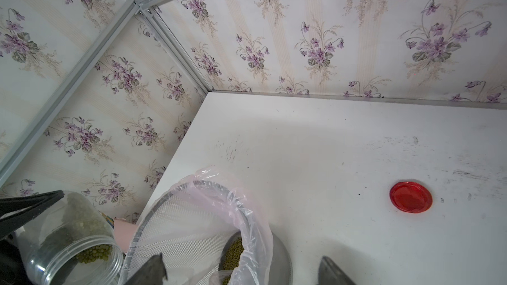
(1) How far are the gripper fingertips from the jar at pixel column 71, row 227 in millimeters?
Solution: The jar at pixel column 71, row 227 is 209 mm away.
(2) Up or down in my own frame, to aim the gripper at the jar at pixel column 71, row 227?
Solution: Move the gripper down.
